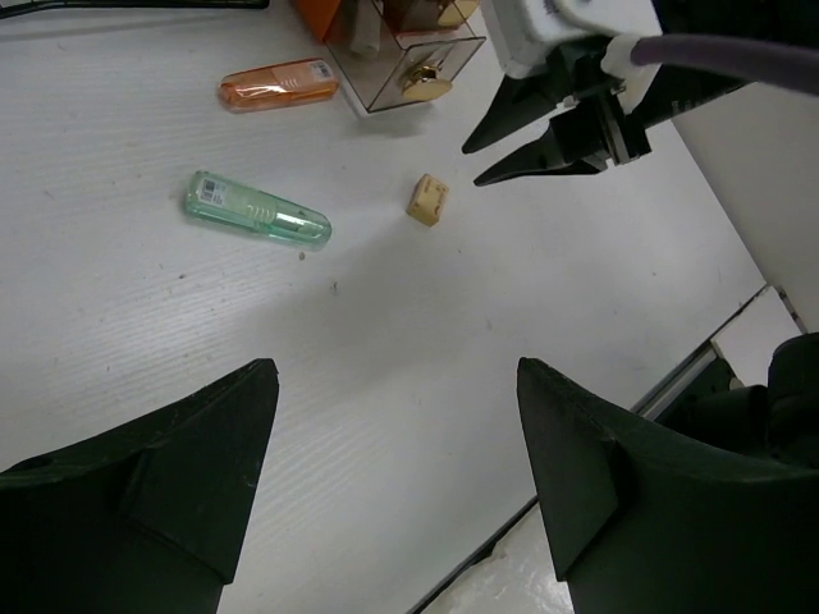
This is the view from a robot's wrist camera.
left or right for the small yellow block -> Right.
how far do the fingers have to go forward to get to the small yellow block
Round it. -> Roughly 0.21 meters.
